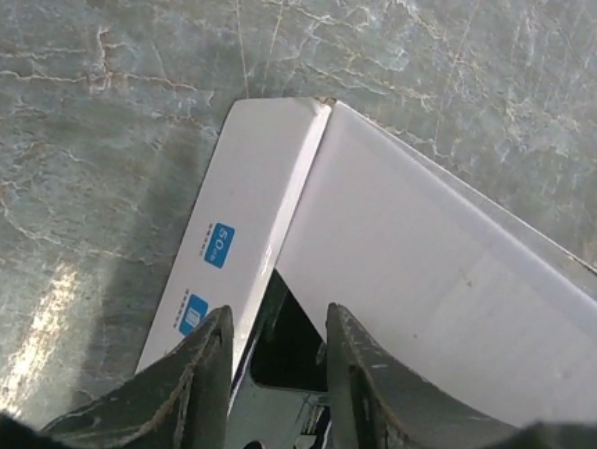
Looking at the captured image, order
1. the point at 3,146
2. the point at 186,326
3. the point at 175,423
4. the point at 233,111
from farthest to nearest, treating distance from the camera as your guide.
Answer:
the point at 233,111
the point at 186,326
the point at 3,146
the point at 175,423

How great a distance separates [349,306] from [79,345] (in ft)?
0.383

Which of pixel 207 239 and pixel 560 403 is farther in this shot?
pixel 207 239

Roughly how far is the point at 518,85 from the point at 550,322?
0.280 meters

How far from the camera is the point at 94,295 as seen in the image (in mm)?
209

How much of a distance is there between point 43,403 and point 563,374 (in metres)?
0.183

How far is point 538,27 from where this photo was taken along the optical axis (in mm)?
361

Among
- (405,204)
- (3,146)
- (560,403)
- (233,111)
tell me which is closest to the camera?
(560,403)

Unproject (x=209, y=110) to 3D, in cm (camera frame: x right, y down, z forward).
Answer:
(-3.7, -4.7, 22.6)

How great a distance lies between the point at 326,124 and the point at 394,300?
0.068 metres

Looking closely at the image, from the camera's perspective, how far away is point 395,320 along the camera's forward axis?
0.141 meters

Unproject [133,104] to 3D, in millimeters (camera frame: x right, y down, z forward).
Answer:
(-62, -45, 206)

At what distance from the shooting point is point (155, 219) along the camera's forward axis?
219 millimetres

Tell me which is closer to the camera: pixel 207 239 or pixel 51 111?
pixel 51 111

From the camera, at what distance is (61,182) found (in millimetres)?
194

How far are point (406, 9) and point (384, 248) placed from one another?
180 millimetres

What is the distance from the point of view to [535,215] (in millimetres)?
404

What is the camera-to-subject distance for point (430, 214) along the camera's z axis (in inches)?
5.60

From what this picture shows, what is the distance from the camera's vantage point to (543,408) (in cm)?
11.4

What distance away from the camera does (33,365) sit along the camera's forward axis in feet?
0.653

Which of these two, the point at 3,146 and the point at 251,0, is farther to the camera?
the point at 251,0

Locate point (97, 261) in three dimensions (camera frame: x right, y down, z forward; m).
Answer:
(-0.078, 0.014, 0.207)

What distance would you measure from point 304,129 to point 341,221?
36 millimetres
